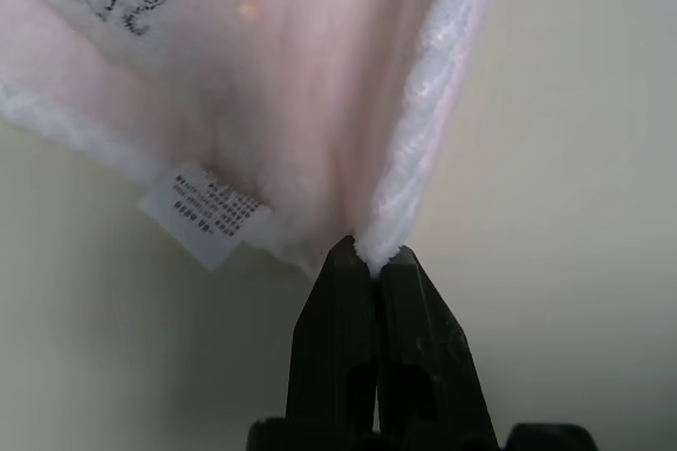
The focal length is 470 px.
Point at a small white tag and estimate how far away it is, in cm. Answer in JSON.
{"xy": [209, 216], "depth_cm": 13.1}
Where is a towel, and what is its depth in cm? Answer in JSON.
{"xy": [284, 54], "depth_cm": 12.1}
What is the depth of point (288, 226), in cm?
12.6
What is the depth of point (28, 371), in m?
0.155
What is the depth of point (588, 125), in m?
0.144
